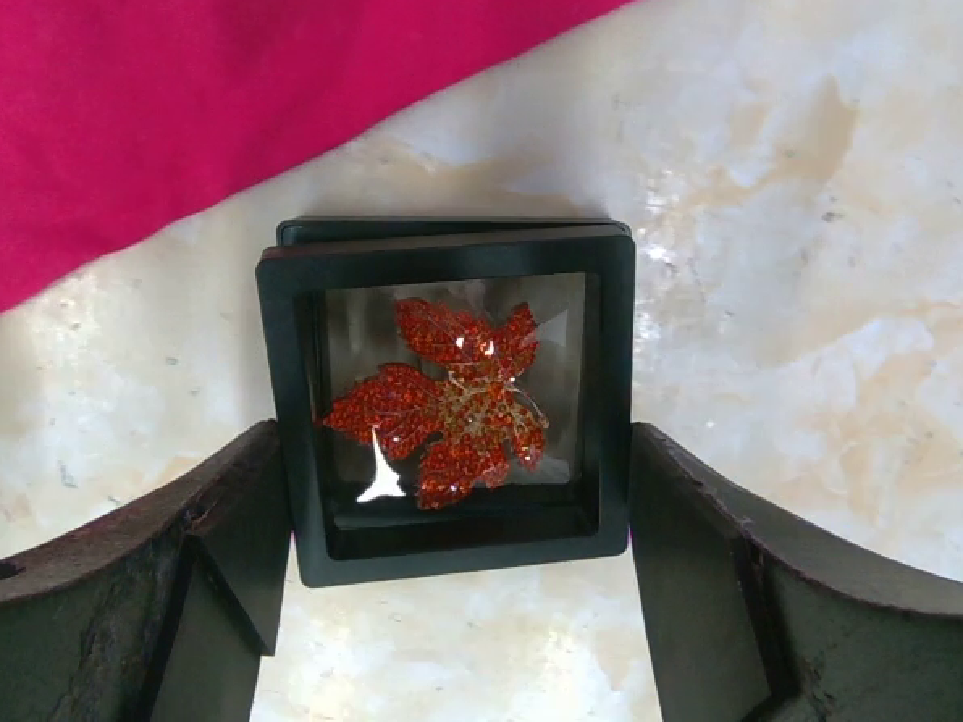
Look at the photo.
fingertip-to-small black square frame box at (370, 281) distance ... 42 mm.
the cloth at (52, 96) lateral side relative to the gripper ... Left.
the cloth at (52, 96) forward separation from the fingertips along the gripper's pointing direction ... 42 mm.
